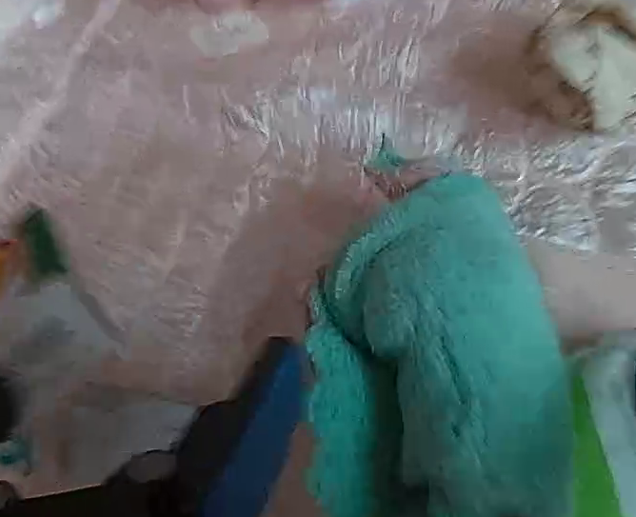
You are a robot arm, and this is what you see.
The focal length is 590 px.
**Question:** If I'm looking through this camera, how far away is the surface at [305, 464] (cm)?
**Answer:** It's about 17.3 centimeters away.

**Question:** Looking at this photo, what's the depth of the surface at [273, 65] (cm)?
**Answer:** About 27.5 centimeters from the camera.

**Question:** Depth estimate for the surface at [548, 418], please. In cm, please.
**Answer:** It's 10.0 centimeters away.

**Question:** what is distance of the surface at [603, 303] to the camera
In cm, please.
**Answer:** I'd estimate 15.9 centimeters.

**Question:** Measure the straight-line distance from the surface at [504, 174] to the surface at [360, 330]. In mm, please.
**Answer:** About 99 millimeters apart.

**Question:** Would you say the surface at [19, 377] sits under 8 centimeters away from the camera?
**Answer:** no

